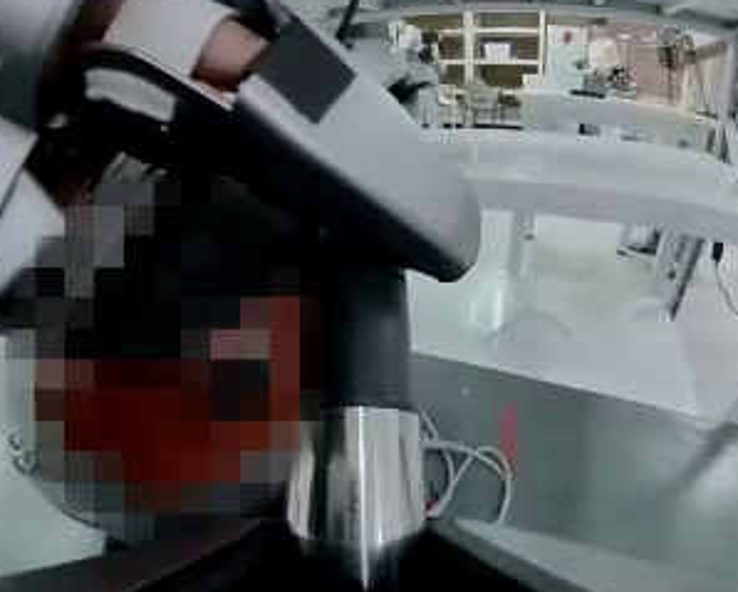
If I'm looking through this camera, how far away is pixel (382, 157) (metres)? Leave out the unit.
0.088
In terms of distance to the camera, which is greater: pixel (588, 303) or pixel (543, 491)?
pixel (588, 303)
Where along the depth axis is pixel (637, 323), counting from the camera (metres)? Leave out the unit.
0.960
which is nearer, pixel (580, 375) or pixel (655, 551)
pixel (655, 551)
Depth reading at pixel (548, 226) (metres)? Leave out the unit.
2.031
